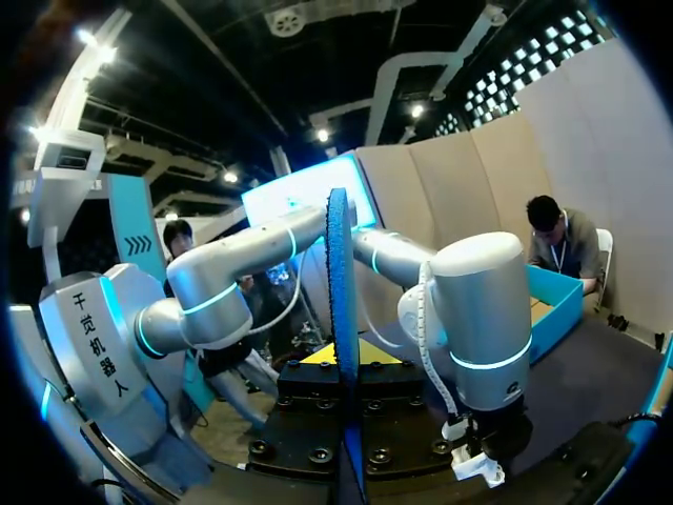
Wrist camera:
Depth check: which is nearer the camera, the spot at pixel [454, 183] or the spot at pixel [471, 105]?
spot at pixel [454, 183]
Range to the spot at pixel [276, 146]? [m] Leave out the unit.
4.65
is the spot at pixel [537, 254] nearer to camera compared to the spot at pixel [405, 199]
(Y/N)
Y
What is the depth value of the spot at pixel [474, 139]? [m] Leave out the unit.
2.02
How far is the spot at pixel [276, 146] away from the spot at pixel [465, 223]? [m] Leave out the unit.
4.56
